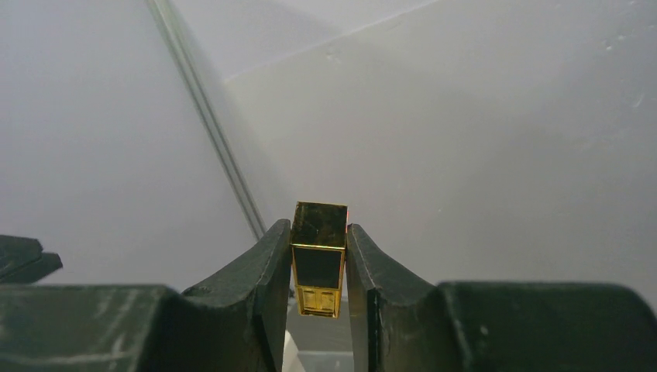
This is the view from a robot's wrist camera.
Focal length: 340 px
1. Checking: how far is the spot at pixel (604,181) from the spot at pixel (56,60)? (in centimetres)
It comes to 90.7 cm.
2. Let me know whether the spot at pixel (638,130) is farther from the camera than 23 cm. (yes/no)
yes
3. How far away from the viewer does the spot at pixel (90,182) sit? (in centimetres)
I'd say 61.0 cm.
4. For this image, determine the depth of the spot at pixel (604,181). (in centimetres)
Roughly 48.5 cm from the viewpoint.
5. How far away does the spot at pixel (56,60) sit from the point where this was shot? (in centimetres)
It's roughly 57.7 cm from the lens.
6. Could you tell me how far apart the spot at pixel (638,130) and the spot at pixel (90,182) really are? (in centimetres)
Close to 86.7 cm.
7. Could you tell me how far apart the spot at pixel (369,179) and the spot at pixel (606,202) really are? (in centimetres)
Close to 38.6 cm.
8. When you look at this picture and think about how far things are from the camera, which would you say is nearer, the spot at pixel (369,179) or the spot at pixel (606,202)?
The closer one is the spot at pixel (606,202).
